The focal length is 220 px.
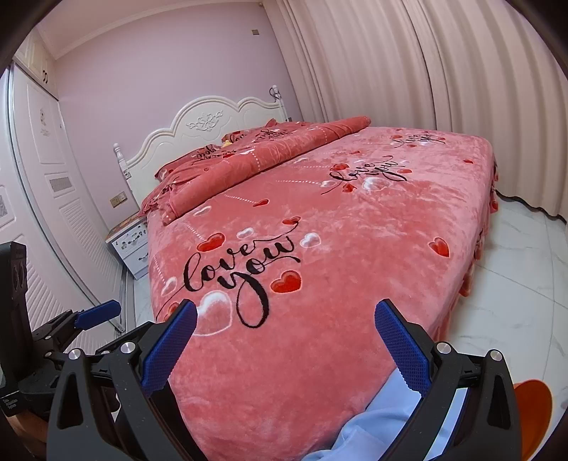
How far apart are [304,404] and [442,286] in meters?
0.284

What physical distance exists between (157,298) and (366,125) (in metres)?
1.766

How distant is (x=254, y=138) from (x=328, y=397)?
5.689 ft

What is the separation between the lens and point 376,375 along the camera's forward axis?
8.62 inches

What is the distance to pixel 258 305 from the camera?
0.345m

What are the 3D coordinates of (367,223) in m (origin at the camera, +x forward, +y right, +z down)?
(0.448, 0.183, -0.037)

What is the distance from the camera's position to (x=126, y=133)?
145.2 cm

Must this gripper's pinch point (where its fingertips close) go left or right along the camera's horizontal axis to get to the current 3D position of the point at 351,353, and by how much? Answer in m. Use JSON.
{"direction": "right", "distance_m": 0.085}

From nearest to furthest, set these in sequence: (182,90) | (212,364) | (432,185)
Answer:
(212,364)
(432,185)
(182,90)

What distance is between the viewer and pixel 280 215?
0.609m

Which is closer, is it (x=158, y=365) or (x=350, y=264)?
(x=158, y=365)

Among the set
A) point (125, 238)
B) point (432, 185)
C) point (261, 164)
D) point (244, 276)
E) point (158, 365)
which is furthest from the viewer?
point (125, 238)

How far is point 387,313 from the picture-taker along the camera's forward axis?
0.325ft

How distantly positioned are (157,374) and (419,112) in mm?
2012

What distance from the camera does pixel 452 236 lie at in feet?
1.154

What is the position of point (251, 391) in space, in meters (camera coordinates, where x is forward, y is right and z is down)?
(0.222, -0.039, 0.186)

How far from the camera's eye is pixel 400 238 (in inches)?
14.97

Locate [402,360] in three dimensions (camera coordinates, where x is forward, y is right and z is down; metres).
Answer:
(0.078, 0.054, 0.054)

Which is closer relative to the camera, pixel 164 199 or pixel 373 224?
pixel 373 224

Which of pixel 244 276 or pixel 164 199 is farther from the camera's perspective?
pixel 164 199

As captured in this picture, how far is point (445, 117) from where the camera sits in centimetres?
109.0

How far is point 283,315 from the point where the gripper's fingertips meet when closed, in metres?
0.196

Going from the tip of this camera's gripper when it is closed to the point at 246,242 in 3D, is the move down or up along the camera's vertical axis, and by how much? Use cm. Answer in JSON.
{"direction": "up", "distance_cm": 3.3}

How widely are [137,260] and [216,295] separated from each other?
163.0 centimetres

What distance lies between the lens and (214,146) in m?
1.953

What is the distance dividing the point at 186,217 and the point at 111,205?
55.88 inches

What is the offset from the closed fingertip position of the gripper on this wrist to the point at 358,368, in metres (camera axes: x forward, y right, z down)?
(0.096, 0.091, 0.120)
